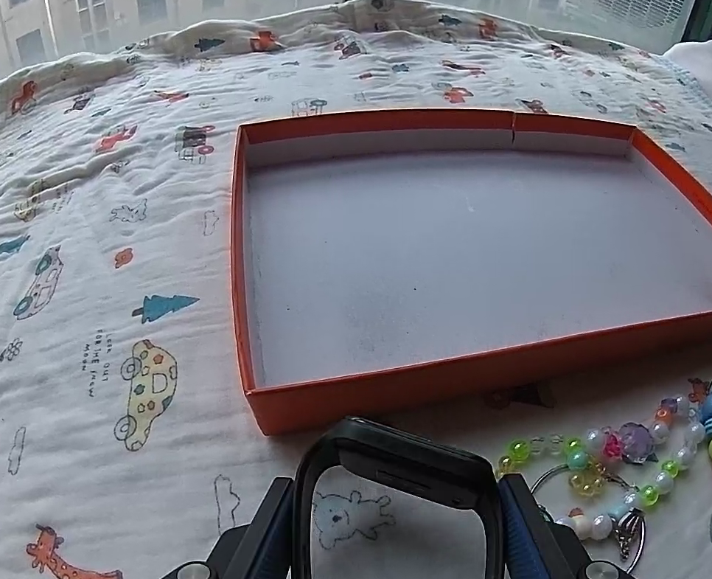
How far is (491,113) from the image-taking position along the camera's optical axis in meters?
0.285

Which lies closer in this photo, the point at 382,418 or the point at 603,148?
the point at 382,418

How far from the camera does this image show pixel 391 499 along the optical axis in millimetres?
136

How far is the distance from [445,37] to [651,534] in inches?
20.72

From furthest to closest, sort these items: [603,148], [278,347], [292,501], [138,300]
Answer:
[603,148]
[138,300]
[278,347]
[292,501]

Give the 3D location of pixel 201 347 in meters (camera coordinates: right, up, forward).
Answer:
(-0.065, -0.022, 0.182)

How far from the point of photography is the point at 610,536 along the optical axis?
0.121m

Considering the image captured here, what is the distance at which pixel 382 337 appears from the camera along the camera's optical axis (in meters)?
0.183

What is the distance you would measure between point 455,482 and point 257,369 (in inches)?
3.70

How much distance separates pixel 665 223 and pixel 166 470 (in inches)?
12.52

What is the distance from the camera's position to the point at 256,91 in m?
0.364

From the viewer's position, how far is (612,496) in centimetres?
13.3

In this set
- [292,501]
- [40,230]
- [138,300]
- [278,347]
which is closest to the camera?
[292,501]

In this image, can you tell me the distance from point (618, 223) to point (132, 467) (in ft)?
0.943

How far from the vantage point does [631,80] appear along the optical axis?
471 mm

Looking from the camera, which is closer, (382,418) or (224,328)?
(382,418)

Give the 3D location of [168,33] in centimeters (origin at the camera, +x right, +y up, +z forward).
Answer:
(-21.6, 29.9, 42.6)

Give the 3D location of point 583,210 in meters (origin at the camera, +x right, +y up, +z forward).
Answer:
(0.138, 0.053, 0.253)

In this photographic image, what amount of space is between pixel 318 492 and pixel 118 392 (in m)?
0.094

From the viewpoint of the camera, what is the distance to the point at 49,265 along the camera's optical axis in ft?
0.735

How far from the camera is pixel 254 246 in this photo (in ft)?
0.729

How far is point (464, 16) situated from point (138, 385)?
0.542 metres

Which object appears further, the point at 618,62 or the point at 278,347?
the point at 618,62
